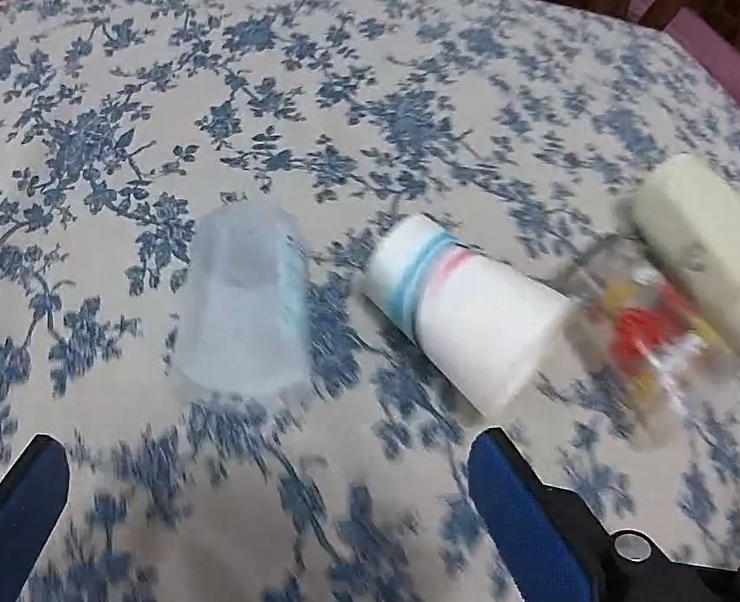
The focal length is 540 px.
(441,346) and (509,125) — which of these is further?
(509,125)

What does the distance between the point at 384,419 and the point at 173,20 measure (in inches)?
16.02

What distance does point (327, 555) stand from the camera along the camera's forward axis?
0.205 metres

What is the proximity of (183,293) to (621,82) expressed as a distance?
51.7 centimetres

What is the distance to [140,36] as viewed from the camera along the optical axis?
0.403 meters

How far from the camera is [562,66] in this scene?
50.3 centimetres

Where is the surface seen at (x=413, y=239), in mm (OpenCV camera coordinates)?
(20, -28, 244)

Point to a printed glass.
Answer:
(642, 331)

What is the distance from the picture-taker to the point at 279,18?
17.81 inches

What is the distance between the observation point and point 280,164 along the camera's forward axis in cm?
33.0

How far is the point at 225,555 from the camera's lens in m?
0.196

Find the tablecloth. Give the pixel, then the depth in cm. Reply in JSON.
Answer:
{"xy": [272, 118], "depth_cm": 35.7}

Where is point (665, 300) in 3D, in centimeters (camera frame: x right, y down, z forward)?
(15.5, 0.0, 24.9)

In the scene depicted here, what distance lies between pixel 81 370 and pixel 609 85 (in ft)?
1.819

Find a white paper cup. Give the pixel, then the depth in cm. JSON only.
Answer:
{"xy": [463, 309], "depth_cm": 22.5}

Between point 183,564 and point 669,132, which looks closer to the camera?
point 183,564

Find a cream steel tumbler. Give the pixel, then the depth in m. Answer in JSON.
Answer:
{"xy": [716, 244], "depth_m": 0.283}

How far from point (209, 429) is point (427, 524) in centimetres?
10.6

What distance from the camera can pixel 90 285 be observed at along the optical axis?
25.4 cm

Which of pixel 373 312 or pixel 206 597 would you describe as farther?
pixel 373 312

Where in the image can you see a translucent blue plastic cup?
[244,305]

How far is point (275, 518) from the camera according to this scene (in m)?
0.210
